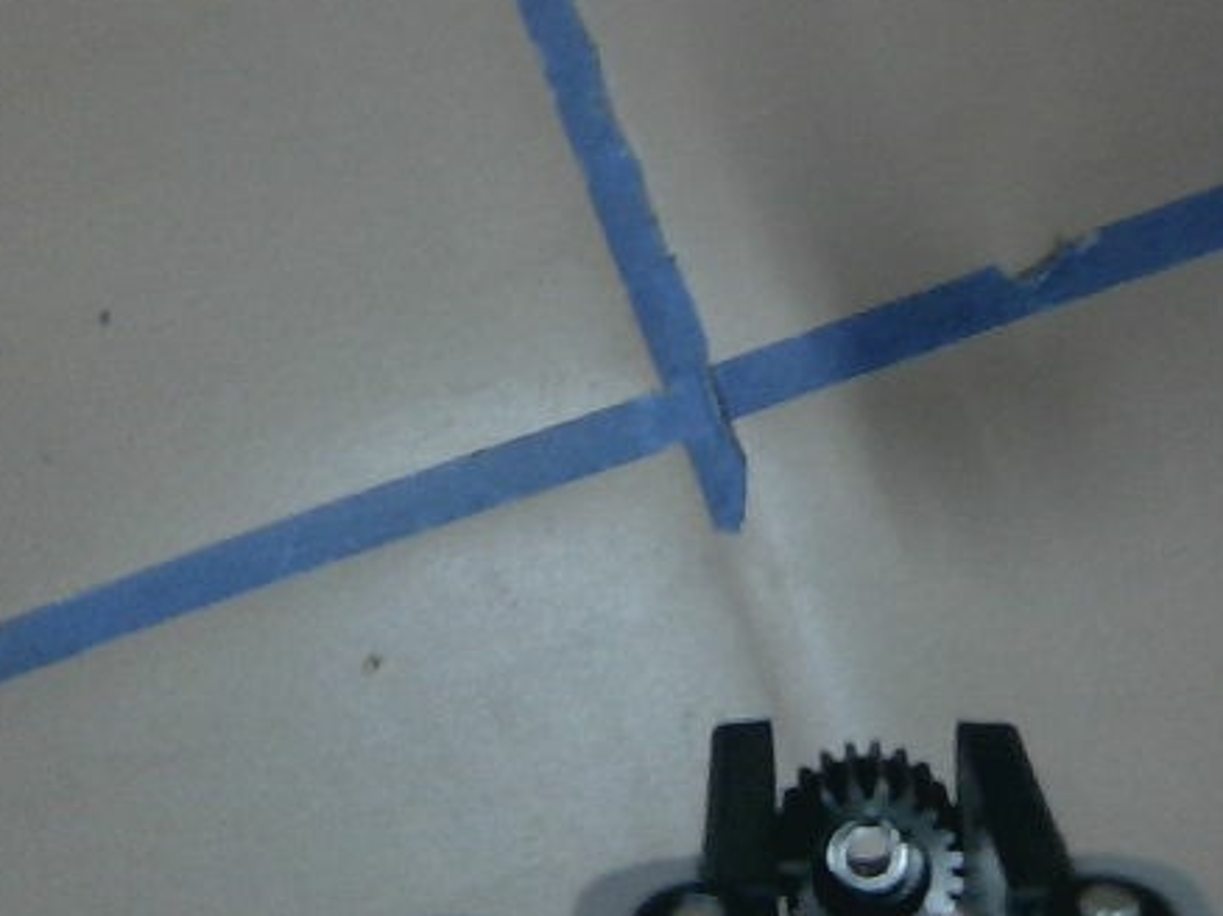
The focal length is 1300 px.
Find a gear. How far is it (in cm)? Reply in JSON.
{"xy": [869, 855], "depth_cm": 13.4}
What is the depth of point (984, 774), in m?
0.137
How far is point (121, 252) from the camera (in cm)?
22.3
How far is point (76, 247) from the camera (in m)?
0.223
